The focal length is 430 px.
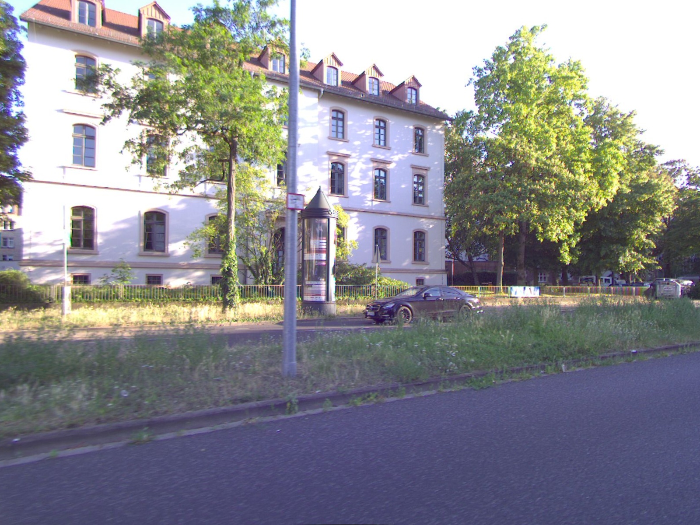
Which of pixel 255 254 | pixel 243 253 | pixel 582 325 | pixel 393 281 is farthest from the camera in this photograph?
pixel 393 281

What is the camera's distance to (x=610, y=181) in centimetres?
2941

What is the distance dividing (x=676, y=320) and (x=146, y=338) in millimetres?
12336

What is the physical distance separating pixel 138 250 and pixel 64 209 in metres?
3.89

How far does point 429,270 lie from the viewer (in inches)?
1297

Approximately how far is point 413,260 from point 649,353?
24.2 metres

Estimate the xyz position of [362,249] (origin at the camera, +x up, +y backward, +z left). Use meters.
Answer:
(0.88, -30.23, -0.86)

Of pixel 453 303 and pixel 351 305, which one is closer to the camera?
pixel 453 303

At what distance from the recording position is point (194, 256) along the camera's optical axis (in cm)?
2491

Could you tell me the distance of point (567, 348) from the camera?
24.5 feet

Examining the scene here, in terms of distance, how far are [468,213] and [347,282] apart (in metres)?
9.73

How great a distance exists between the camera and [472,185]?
2665 centimetres

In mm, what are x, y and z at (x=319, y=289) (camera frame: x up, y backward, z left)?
(-1122, -18393, 1319)

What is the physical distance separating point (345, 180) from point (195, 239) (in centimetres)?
1077

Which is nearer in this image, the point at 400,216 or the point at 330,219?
the point at 330,219

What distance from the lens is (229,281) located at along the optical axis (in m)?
16.5

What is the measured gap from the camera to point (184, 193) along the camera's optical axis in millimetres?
24725

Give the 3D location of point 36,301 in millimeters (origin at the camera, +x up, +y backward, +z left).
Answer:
(-1541, -17866, 13060)

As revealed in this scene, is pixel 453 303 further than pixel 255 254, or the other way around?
pixel 255 254

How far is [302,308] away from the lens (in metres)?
18.0

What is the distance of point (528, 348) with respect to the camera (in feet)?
23.2

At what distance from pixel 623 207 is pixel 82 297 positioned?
39.3 meters

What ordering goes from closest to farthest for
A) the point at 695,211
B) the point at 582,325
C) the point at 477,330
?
the point at 477,330 → the point at 582,325 → the point at 695,211
